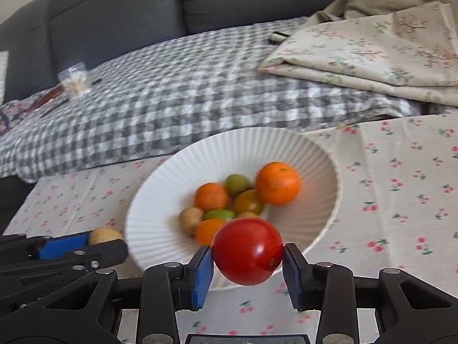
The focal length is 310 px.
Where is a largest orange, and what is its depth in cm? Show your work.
Location: (279, 181)
Edge pixels: (256, 178), (300, 189)
Size in the image = √((300 − 256)² + (189 − 178)²) = 45 px
Real size ≈ 4.1 cm
Depth = focal length × real size ÷ size in the image = 310 × 4.1 ÷ 45 = 28.2 cm
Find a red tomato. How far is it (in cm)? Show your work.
Location: (246, 248)
Edge pixels: (247, 217), (247, 285)
Size in the image = 285 − 217 = 68 px
Real size ≈ 3.0 cm
Depth = focal length × real size ÷ size in the image = 310 × 3.0 ÷ 68 = 13.7 cm
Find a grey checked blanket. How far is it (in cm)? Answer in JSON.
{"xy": [161, 97], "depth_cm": 47.3}
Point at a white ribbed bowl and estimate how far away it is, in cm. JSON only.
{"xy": [155, 239], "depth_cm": 28.6}
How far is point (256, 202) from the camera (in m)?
0.295
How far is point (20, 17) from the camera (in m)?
0.951
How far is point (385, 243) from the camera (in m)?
0.249
